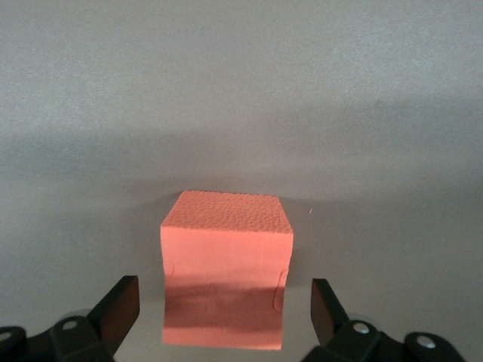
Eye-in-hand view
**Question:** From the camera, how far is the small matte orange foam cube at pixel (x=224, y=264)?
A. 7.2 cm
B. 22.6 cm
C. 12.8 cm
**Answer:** C

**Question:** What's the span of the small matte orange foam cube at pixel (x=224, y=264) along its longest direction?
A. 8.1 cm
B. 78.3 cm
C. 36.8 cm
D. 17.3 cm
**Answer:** A

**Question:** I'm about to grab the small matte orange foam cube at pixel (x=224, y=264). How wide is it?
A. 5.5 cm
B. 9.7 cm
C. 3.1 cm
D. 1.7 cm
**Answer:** A

